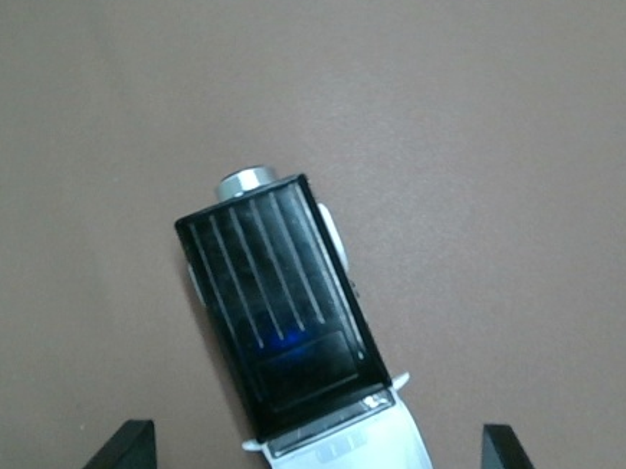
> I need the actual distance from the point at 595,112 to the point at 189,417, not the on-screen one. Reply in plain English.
That's roughly 8.4 in.
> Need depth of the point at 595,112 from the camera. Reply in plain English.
Maybe 9.4 in.
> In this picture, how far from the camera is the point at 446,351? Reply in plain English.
8.7 in or so.
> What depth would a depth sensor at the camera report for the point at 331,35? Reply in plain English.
Roughly 9.5 in.
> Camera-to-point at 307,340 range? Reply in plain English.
6.6 in.
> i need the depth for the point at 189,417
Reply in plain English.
It's 8.4 in away.
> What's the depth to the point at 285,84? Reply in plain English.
Approximately 9.3 in.
